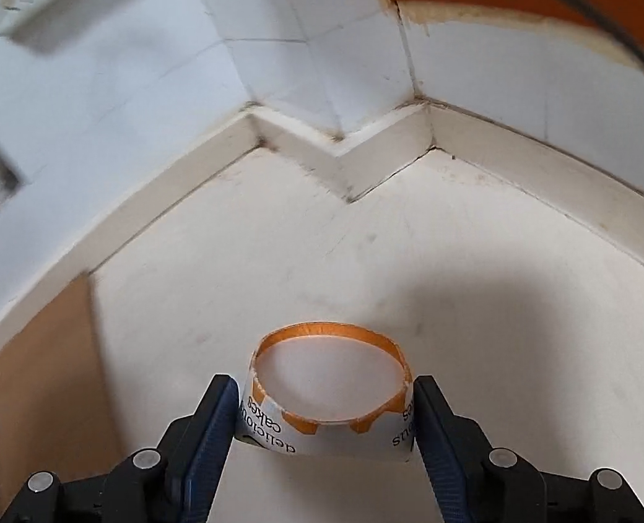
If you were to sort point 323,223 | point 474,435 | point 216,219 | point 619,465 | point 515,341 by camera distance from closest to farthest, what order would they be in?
point 474,435 → point 619,465 → point 515,341 → point 323,223 → point 216,219

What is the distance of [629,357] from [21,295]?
541 millimetres

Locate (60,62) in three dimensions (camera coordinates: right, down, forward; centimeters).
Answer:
(-24.0, -19.3, 26.1)

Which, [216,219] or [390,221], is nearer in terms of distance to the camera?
[390,221]

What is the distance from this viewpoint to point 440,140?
289mm

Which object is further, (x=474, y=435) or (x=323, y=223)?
(x=323, y=223)

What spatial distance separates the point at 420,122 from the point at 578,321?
18.5 centimetres

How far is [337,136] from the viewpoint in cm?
27.7

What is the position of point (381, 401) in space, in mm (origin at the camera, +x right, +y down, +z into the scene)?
(17, 40, 104)

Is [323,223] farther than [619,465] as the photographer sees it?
Yes

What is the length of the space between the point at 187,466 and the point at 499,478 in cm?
6.6

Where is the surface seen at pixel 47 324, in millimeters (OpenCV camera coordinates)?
(-294, 61, 332)

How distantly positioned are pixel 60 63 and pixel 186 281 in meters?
0.248

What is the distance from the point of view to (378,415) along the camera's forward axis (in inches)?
3.75

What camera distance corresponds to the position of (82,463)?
20.4 cm

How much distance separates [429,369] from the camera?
0.186 m

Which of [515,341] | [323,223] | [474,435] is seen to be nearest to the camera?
[474,435]

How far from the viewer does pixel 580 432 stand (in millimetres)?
135

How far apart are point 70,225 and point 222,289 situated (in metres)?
0.214

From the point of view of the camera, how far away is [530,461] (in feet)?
0.448

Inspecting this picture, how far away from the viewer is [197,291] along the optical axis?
0.289m

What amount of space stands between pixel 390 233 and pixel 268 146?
19.0 cm

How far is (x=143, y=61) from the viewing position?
304mm
